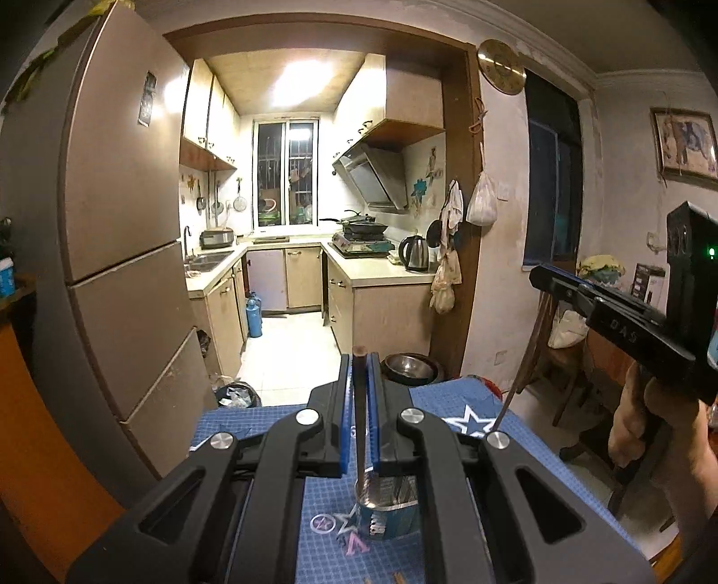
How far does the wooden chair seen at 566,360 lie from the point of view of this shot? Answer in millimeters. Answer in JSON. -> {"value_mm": 1330}
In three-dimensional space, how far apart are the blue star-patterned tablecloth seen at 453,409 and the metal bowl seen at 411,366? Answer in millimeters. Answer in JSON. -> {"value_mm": 1001}
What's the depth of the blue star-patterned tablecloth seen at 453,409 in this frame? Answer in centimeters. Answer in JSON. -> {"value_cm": 62.7}
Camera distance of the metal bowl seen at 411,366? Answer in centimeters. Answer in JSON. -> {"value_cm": 161.6}
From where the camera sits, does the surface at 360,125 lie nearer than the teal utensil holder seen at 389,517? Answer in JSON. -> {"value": false}
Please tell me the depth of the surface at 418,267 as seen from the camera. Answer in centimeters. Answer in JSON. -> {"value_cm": 167.6}
